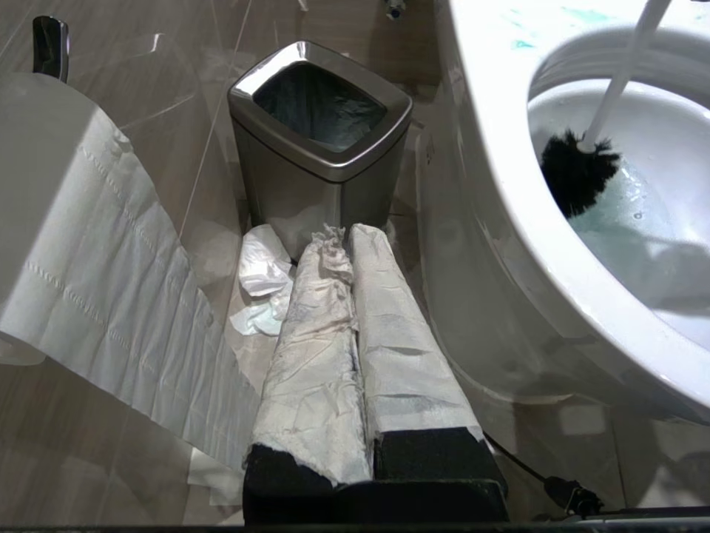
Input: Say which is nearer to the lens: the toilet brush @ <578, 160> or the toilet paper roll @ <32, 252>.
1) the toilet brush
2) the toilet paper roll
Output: 2
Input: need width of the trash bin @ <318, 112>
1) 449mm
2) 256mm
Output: 2
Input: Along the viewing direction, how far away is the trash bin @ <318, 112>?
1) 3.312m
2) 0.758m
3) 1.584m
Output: 2
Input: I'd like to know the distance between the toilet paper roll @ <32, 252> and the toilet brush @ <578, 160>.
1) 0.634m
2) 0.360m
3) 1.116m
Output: 1
